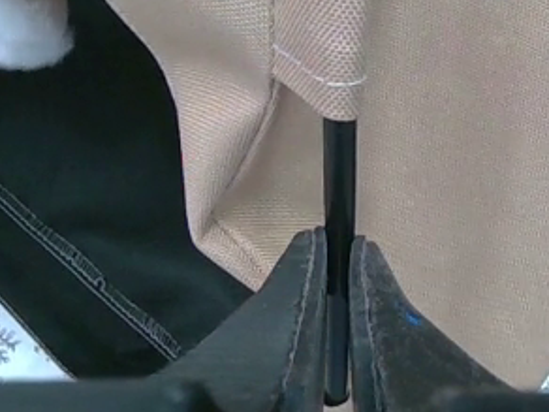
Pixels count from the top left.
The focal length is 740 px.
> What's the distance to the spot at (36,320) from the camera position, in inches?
13.8 inches
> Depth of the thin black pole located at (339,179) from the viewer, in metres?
0.144 metres
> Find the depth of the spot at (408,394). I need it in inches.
2.9 inches
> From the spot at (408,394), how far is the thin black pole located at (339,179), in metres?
0.075 metres
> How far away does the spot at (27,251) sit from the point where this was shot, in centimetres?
36.2 centimetres
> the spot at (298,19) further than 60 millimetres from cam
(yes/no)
yes
